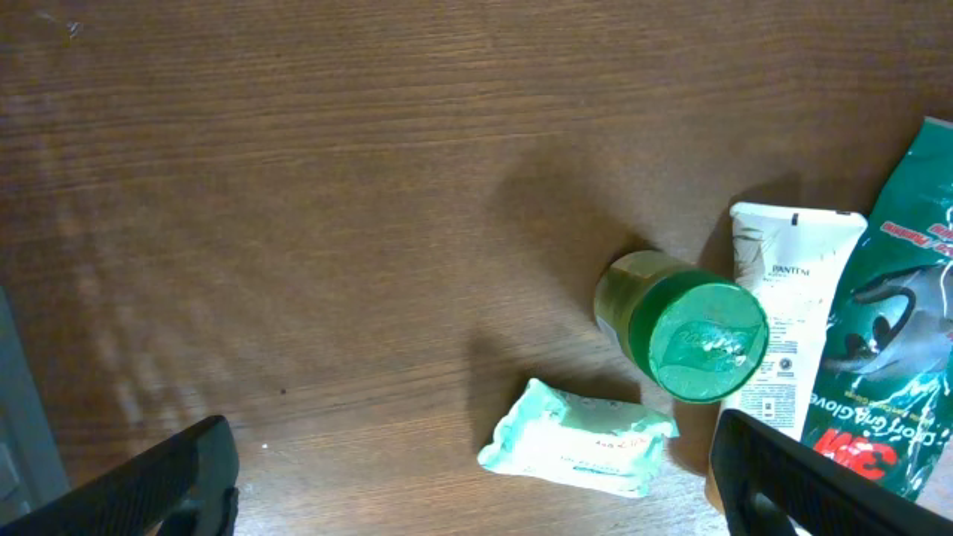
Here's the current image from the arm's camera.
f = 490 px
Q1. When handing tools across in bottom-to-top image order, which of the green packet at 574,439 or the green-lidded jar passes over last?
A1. the green-lidded jar

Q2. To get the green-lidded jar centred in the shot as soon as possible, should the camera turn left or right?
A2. right

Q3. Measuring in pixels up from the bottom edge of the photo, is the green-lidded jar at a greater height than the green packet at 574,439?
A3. yes

